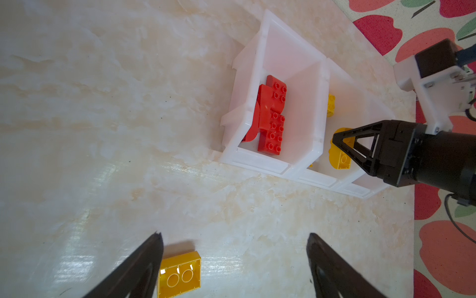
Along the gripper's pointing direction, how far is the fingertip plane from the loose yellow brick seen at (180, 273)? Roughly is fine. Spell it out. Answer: five centimetres
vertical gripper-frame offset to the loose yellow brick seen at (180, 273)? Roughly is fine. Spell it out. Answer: twelve centimetres down
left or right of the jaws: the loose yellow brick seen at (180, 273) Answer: left
